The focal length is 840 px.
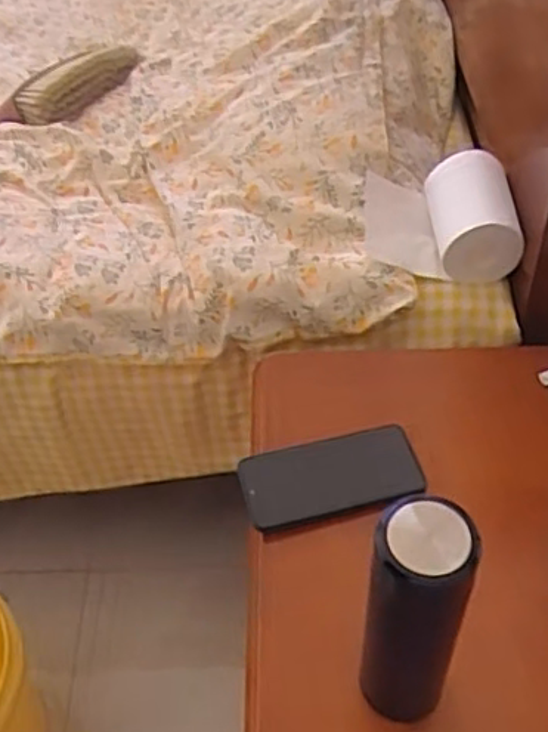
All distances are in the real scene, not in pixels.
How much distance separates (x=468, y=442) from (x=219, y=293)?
11.85 inches

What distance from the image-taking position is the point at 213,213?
3.115 feet

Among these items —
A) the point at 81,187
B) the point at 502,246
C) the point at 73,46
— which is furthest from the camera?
the point at 73,46

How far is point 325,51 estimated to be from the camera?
3.458ft

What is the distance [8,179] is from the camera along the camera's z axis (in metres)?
1.048

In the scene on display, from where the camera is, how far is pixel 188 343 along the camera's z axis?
36.31 inches

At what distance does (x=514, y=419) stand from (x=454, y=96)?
51.5 cm

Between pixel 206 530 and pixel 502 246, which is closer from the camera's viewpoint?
pixel 502 246

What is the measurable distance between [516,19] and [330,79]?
27.0 cm

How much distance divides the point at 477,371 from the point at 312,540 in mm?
252

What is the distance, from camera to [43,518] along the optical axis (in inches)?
49.77

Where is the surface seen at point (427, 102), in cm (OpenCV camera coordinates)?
(19.7, -33.7, 105.8)

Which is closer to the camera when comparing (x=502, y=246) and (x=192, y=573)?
(x=502, y=246)

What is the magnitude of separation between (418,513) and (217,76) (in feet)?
2.392

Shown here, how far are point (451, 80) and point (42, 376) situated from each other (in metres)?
0.663

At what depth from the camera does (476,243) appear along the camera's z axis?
855 millimetres

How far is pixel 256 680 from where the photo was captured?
65.5cm

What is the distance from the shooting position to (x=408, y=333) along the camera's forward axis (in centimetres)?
90.0

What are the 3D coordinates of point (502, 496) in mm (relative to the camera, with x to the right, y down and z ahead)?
(206, 117, 761)

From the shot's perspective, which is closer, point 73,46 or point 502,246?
point 502,246

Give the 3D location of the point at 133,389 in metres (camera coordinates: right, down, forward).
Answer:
(-0.161, 0.027, 0.967)

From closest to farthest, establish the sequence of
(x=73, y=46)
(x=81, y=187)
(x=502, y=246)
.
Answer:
(x=502, y=246), (x=81, y=187), (x=73, y=46)

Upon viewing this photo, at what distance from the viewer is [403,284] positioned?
874 millimetres
